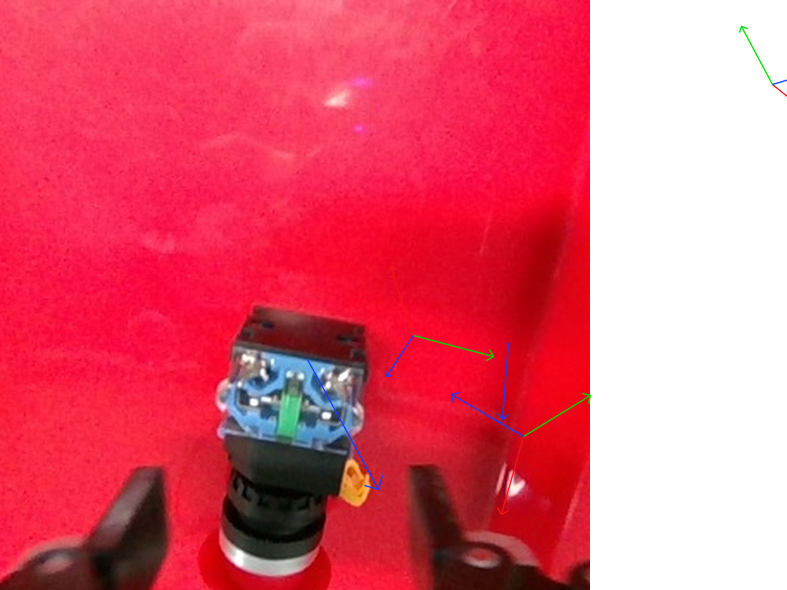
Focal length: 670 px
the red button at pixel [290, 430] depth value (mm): 158
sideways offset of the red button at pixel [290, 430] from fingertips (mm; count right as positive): +1
